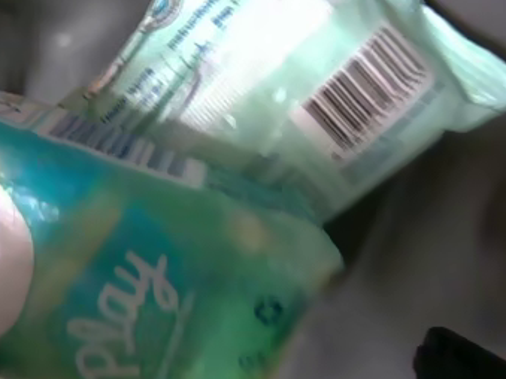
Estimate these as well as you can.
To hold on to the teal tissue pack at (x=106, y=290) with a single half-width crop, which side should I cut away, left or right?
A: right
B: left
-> A: right
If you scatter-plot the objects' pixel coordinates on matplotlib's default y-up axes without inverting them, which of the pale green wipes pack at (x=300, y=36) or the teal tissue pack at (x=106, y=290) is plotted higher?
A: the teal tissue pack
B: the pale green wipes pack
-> A: the teal tissue pack
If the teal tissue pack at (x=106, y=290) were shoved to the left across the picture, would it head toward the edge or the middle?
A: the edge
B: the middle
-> A: the edge
